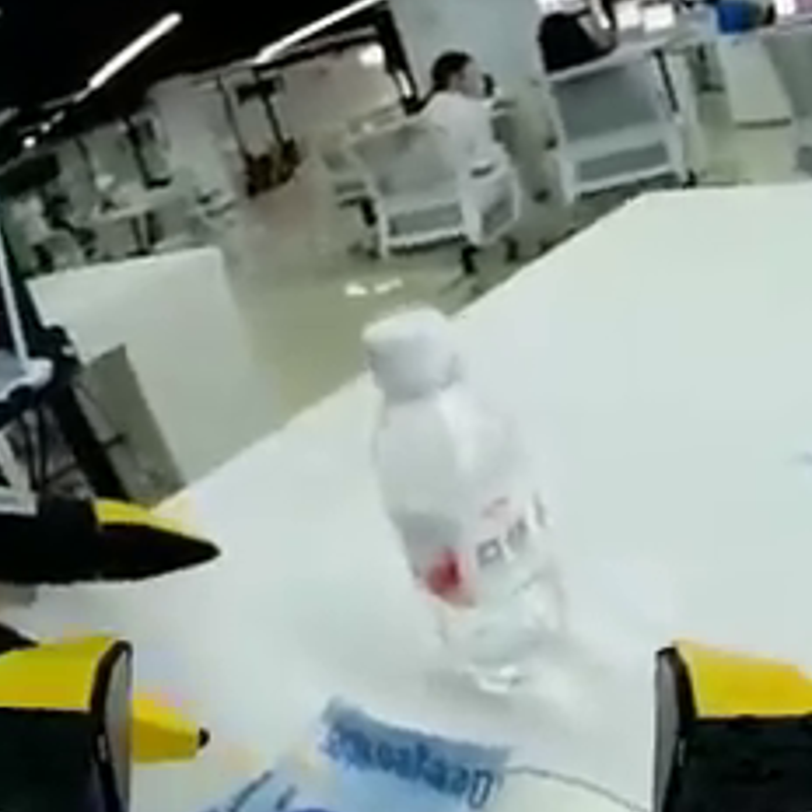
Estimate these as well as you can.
Teleop here, how wide is the bottle so I can set the jaws in inches?
Answer: The bottle: about 2.1 inches.
